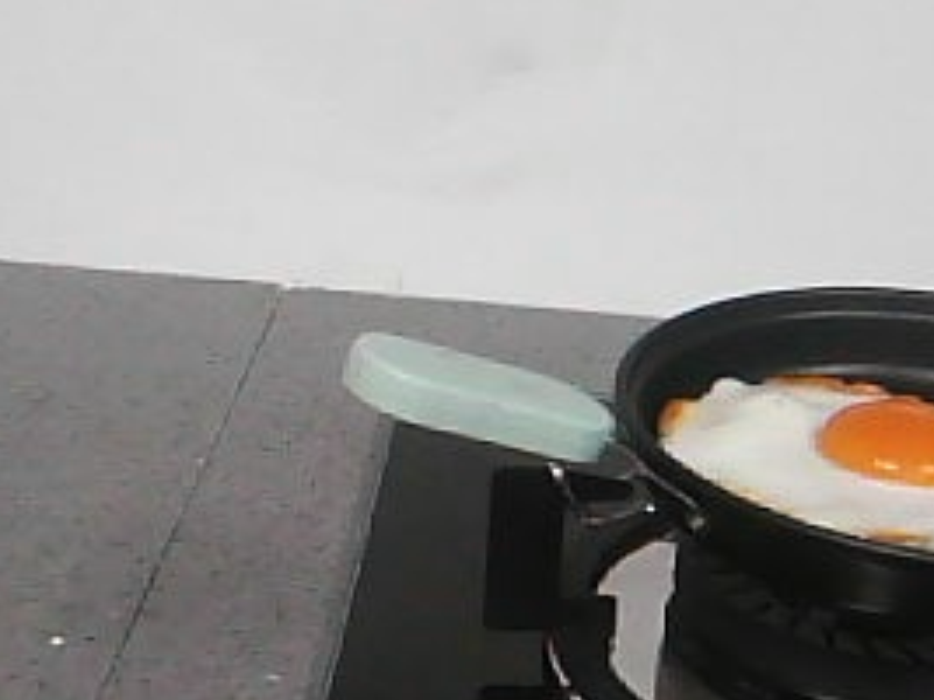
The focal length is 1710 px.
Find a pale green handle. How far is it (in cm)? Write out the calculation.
Location: (432, 386)
Edge pixels: (349, 364), (613, 434)
Apparent size = √((613 − 349)² + (434 − 364)²) = 273 px
Actual size ≈ 6.4 cm
Distance = focal length × actual size / apparent size = 1710 × 6.4 / 273 = 40.1 cm
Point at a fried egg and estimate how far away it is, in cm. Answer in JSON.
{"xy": [844, 456], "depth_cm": 44.8}
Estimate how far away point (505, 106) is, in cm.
69.1
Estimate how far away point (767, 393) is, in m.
0.475
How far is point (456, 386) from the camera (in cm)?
37.4
